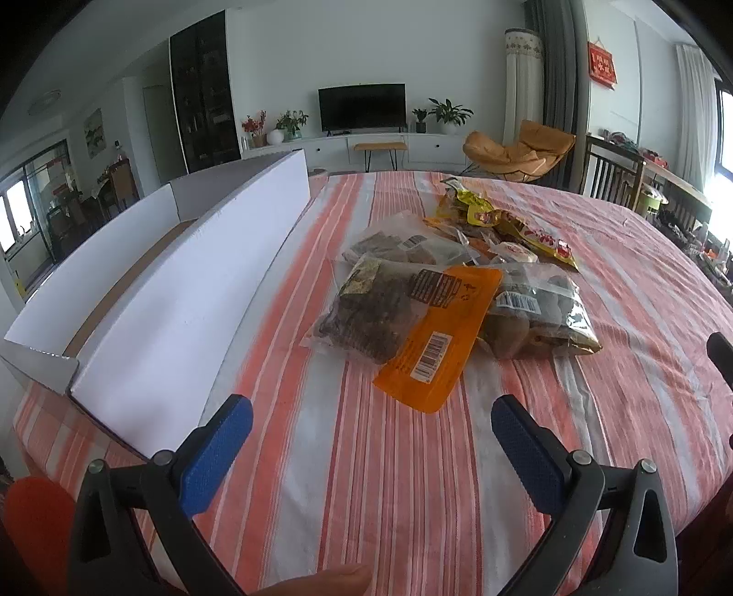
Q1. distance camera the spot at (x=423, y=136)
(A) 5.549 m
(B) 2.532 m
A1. B

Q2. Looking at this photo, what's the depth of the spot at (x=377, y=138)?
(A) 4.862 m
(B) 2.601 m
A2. B

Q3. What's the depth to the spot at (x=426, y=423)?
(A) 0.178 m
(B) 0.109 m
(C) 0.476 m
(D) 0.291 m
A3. A

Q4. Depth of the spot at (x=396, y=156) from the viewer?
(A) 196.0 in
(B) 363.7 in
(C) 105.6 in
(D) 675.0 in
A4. C

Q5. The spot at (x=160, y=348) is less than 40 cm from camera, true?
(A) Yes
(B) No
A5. A

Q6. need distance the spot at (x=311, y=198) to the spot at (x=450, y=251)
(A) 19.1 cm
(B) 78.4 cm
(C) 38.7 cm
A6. C

